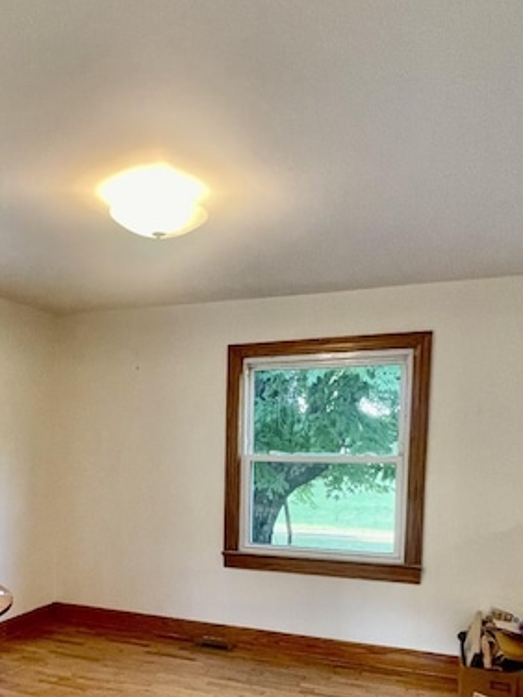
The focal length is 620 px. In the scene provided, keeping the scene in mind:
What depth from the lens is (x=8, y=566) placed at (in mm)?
3968

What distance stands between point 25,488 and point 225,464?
149cm

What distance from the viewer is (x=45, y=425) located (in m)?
4.53

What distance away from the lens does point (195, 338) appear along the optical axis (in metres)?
4.47

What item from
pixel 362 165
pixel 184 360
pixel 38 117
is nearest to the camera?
pixel 38 117

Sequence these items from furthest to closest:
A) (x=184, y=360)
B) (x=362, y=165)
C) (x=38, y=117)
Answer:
(x=184, y=360)
(x=362, y=165)
(x=38, y=117)

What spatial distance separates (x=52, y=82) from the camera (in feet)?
5.84

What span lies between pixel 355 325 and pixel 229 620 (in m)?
2.15

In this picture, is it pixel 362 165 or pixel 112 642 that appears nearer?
pixel 362 165

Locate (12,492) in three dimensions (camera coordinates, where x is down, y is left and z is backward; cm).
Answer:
(102, 179, -410)

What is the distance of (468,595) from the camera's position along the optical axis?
369 cm

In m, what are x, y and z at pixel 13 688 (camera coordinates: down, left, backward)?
(1.91, 1.39, -2.98)

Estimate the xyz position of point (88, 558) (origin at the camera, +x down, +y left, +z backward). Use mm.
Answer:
(1637, 1347, -4424)

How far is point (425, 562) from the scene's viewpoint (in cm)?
378

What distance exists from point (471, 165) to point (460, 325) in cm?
167

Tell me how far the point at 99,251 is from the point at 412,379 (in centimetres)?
202

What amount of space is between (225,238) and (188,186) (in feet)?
2.37

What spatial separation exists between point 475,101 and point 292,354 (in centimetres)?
235

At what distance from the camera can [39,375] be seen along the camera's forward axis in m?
4.53

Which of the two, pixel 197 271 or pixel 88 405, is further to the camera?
pixel 88 405

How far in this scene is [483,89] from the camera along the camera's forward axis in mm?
1982

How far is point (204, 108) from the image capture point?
6.42 feet

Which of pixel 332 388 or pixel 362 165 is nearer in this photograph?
pixel 362 165
